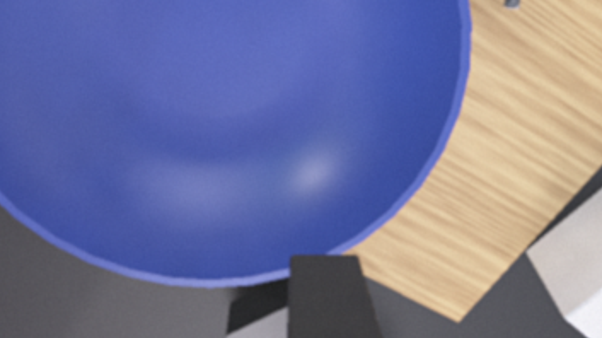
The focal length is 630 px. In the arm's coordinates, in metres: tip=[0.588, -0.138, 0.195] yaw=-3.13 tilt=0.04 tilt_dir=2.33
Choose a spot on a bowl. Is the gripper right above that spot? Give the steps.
Bowl: pixel (191, 34)
Spot straight below the gripper: (201, 5)
Error right in the picture ≈ -0.004 m
Error up in the picture ≈ -0.010 m
Picture right, in the arm's axes = (cos(yaw), sin(yaw)) = (cos(-3.13), sin(-3.13)) = (-1.000, -0.012)
Picture up, in the arm's axes = (-sin(yaw), cos(yaw)) = (0.012, -1.000)
Move = error right × picture right + error up × picture up = -0.004 × (-1.000, -0.012) + (-0.010) × (0.012, -1.000) = (0.004, 0.010) m
Goal = tip + move = (0.588, -0.138) + (0.004, 0.010) = (0.592, -0.128) m
Length of the move = √(0.004² + 0.010²) = 0.011 m
Lined up (within 0.02 m)? 0.011 < 0.02, so yes
